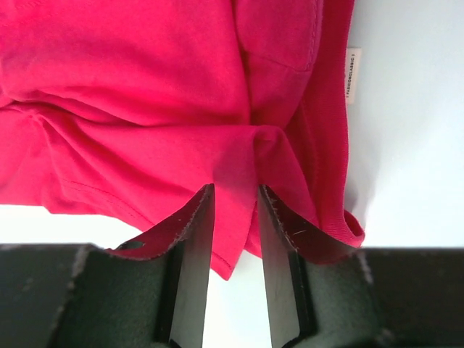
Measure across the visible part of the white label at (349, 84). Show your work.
True span ≈ 2.6 cm
Edges: (347, 104), (354, 48)
Span in the image = sqrt((354 - 347)^2 + (104 - 48)^2) = 56 px
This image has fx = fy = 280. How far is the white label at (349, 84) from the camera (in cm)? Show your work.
Depth = focal length * true span / span in the image = 280 * 2.6 / 56 = 13.0 cm
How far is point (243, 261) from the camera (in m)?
0.216
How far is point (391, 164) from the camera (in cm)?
14.7
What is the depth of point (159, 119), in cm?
16.8
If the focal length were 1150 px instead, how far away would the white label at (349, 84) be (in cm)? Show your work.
Depth = focal length * true span / span in the image = 1150 * 2.6 / 56 = 53.4 cm
